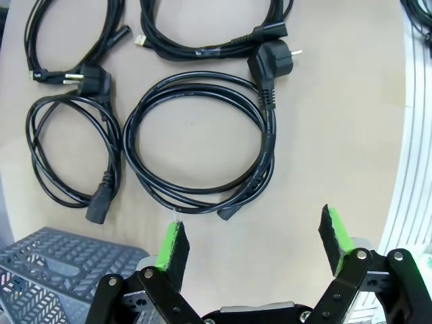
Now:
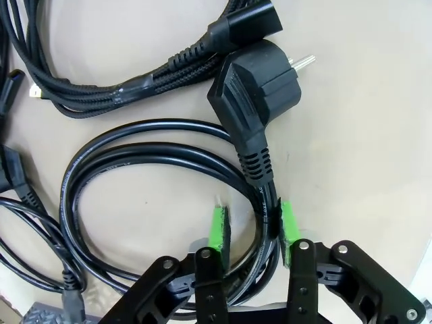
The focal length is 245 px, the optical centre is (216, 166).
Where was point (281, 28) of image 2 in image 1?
[287, 35]
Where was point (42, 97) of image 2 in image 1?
[143, 45]
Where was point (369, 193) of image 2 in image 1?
[335, 145]
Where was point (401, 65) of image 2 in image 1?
[357, 68]
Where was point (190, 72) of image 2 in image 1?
[240, 49]
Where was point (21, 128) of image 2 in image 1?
[116, 62]
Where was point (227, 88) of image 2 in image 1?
[259, 55]
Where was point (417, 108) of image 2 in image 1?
[368, 95]
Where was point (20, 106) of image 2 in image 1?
[121, 48]
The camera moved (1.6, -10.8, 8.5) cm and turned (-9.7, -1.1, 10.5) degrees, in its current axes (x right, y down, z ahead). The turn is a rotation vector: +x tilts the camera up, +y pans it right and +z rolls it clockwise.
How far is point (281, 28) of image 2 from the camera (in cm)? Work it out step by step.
Same point in image 1: (287, 35)
Lens distortion: too large to triangulate
Depth by eye ≈ 9.6 cm
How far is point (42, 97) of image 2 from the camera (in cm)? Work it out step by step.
Same point in image 1: (143, 45)
Lens distortion: too large to triangulate
Depth by eye ≈ 13.1 cm
